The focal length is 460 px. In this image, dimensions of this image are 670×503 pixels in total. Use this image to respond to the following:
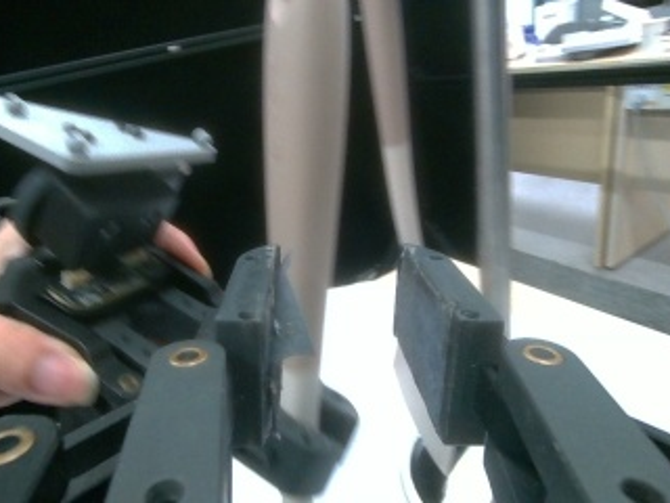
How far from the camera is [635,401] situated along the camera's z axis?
422 mm

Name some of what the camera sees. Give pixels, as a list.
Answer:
- beige handle (306, 158)

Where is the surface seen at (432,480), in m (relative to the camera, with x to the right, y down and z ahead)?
(0.073, 0.174, 0.350)

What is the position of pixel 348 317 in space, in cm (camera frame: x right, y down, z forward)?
(1.6, 8.2, 56.7)

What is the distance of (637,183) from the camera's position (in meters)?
1.62

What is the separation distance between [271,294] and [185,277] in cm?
11.6

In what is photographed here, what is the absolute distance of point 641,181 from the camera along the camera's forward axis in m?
1.60

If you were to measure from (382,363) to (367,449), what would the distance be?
110 mm

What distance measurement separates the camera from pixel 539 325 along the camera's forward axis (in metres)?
0.54

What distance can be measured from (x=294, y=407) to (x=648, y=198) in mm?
2034

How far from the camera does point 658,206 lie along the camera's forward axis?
6.078ft

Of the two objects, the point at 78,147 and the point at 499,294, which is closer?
the point at 78,147

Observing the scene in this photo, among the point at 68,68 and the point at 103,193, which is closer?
the point at 103,193

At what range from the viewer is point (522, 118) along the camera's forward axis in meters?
1.80

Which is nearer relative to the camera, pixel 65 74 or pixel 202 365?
pixel 202 365

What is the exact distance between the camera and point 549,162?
1.78 metres

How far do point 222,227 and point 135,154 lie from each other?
947 mm

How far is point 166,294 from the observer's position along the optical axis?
0.18 meters
